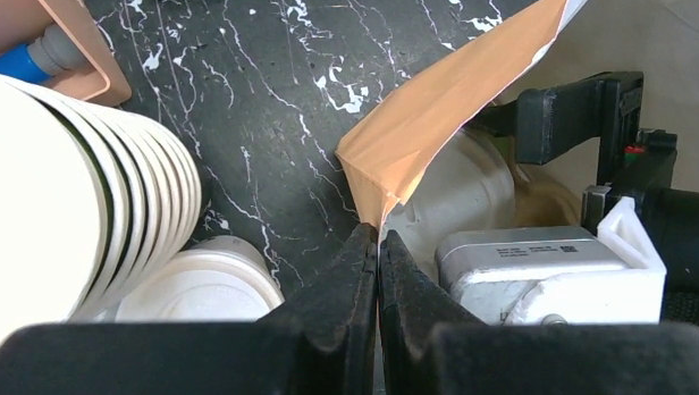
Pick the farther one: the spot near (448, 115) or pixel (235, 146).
I'd go with pixel (235, 146).
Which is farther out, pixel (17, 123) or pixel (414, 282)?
My answer is pixel (17, 123).
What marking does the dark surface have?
White, marble-like veins
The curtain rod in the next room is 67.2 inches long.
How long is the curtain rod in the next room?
The curtain rod is 67.2 inches long.
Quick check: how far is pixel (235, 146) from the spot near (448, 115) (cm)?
Somewhere around 26.3 cm.
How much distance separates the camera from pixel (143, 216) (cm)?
Close to 18.0 cm.
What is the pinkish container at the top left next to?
It is next to the stack of round white items.
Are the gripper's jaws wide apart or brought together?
The gripper's jaws are brought together.
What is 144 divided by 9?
16
